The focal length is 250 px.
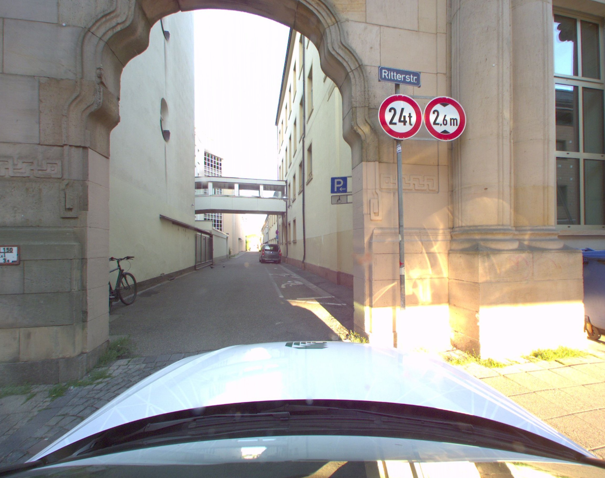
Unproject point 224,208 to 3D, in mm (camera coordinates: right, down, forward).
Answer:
(-6456, -2513, 21143)

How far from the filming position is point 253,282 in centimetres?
921

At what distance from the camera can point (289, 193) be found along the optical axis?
21.5m

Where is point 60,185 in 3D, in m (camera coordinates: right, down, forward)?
(-2.72, -0.59, 2.87)

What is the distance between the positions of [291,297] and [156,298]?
3.40 metres

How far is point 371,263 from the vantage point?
136 inches

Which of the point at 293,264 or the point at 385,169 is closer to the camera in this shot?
the point at 385,169

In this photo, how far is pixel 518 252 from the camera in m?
3.27

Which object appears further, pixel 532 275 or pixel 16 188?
pixel 532 275

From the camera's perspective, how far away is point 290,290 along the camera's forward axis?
24.9 feet

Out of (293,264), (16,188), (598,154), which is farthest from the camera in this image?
(293,264)

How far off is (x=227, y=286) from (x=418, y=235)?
6.44 meters

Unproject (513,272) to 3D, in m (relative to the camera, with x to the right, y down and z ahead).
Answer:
(2.71, 0.43, 3.24)

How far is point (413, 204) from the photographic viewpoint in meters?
3.69

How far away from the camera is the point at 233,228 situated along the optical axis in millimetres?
39376

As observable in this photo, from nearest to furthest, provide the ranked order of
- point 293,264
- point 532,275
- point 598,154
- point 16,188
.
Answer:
point 16,188, point 532,275, point 598,154, point 293,264

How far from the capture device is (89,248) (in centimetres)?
294

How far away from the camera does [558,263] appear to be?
3.37 m

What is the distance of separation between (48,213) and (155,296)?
14.3ft

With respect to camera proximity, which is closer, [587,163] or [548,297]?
[548,297]

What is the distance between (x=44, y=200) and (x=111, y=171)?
0.79 metres

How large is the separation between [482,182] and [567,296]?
1.91 metres

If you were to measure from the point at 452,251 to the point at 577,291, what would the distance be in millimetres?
2131
